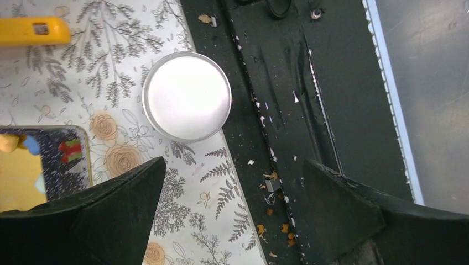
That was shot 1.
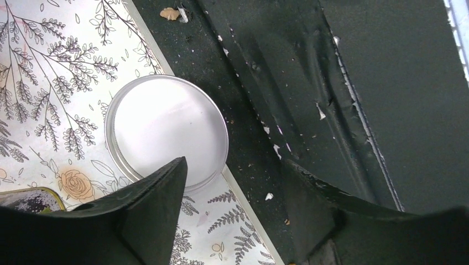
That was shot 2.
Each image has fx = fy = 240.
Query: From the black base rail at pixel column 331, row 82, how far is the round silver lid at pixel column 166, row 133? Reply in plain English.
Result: Straight-line distance, the black base rail at pixel column 331, row 82 to the round silver lid at pixel column 166, row 133: 11.5cm.
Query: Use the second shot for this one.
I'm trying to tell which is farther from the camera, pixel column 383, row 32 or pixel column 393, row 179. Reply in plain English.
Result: Comparing how far pixel column 383, row 32 and pixel column 393, row 179 are from the camera, the farther is pixel column 393, row 179.
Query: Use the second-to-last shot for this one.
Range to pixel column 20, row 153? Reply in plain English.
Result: Pixel column 20, row 153 has a depth from the camera of 24.9cm.
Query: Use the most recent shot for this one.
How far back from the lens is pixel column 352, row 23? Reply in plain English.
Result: The z-distance from the camera to pixel column 352, row 23 is 13.5cm.
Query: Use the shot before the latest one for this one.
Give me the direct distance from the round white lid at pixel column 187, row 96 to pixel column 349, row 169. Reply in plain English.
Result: A straight line from the round white lid at pixel column 187, row 96 to pixel column 349, row 169 would be 17.5cm long.
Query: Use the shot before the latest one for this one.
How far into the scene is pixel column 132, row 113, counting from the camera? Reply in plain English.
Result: Along the camera's viewing axis, pixel column 132, row 113 is 24.1cm out.
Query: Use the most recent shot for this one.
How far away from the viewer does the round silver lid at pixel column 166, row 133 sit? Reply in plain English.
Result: The round silver lid at pixel column 166, row 133 appears at a camera distance of 16.8cm.
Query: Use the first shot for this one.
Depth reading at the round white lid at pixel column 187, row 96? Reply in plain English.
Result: The camera sees the round white lid at pixel column 187, row 96 at a depth of 23.3cm.
